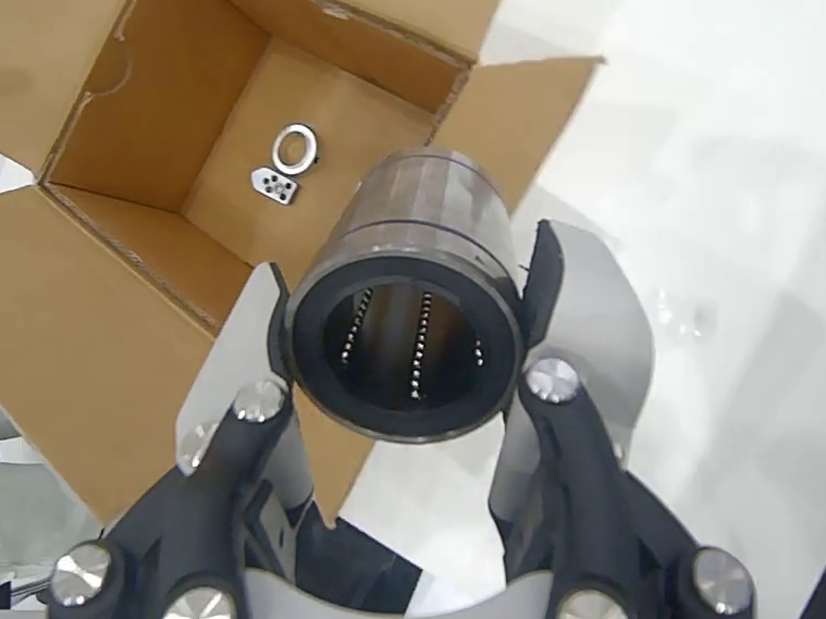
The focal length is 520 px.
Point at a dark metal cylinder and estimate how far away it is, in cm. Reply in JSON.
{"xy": [405, 341], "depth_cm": 11.7}
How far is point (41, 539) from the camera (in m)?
0.797
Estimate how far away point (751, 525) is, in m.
0.366
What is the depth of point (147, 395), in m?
0.305
